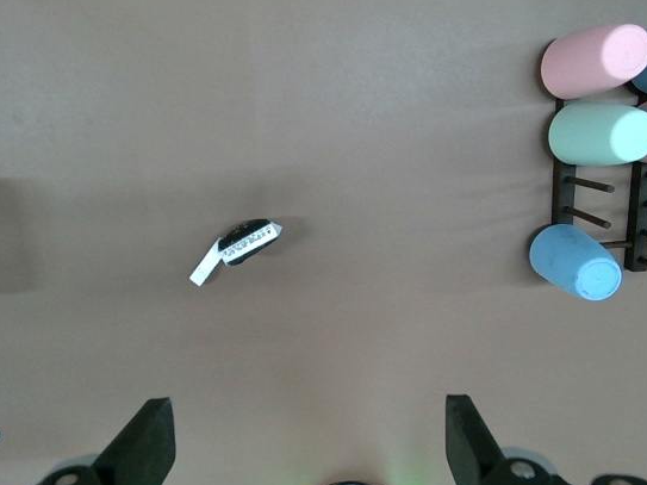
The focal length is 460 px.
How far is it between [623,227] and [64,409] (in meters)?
0.858

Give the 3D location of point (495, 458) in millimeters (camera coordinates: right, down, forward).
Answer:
(42, 53, 112)

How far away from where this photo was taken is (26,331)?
0.673 meters

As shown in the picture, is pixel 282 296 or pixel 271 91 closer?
pixel 271 91

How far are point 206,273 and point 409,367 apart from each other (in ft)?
1.062

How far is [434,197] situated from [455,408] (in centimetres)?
49.9

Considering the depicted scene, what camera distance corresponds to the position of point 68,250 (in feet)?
2.093

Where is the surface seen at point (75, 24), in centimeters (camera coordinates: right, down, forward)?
(-29.8, -26.3, 55.8)

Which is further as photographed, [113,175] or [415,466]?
[415,466]

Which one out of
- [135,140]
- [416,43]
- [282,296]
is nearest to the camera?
[416,43]

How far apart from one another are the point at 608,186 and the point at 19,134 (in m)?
0.724

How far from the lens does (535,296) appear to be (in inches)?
25.54

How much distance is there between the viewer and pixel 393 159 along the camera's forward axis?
599 millimetres

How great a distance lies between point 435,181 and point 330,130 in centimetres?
15.4

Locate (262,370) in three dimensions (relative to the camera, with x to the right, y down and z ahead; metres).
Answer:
(-0.089, 0.188, 0.687)

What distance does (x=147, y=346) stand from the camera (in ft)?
2.222

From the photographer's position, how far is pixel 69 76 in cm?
57.5

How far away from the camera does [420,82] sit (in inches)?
22.50

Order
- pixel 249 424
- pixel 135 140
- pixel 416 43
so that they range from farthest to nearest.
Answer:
pixel 249 424 > pixel 135 140 > pixel 416 43

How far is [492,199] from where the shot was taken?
612mm

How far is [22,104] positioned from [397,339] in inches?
22.97

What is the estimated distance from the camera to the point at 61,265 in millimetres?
644
